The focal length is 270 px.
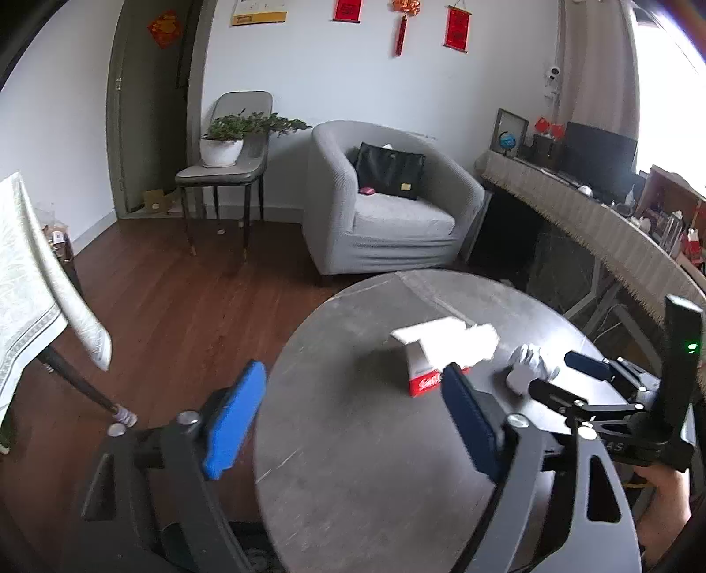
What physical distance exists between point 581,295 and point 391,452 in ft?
4.807

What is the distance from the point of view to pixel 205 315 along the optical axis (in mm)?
934

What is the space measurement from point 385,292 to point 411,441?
18.9 centimetres

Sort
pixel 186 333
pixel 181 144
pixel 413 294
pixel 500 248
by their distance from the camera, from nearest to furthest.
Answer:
pixel 413 294, pixel 186 333, pixel 500 248, pixel 181 144

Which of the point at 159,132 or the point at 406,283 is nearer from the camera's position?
the point at 406,283

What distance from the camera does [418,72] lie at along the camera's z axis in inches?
42.84

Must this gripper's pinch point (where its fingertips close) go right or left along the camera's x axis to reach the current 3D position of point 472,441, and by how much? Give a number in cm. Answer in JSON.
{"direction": "right", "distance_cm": 4.2}

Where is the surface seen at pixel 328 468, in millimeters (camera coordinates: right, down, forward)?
(-16, 124, 162)

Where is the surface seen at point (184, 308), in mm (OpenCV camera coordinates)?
(-665, 62, 940)

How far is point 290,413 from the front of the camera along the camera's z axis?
19.3 centimetres

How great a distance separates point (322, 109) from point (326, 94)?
9.7cm

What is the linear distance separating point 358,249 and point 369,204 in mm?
190

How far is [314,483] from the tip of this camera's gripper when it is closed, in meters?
0.101

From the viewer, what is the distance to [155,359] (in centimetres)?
73.1

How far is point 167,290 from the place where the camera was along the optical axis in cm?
100.1

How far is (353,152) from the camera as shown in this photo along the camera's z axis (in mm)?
1178

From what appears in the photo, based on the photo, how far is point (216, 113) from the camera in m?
1.109

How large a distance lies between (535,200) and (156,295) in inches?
68.57

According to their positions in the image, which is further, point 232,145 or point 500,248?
point 500,248

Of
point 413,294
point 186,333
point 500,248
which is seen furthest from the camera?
point 500,248

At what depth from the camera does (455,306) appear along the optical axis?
1.095 feet

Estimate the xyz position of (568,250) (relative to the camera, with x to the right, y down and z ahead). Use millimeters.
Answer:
(1234, -242, 1159)

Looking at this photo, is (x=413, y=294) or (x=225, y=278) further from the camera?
(x=225, y=278)

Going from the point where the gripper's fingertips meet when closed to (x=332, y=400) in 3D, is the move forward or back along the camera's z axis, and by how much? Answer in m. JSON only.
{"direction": "forward", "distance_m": 0.078}

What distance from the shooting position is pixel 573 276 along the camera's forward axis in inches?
43.85

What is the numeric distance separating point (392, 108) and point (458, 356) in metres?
1.491

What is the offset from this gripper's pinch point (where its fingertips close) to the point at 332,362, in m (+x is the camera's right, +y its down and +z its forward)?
(-0.016, 0.028, 0.108)
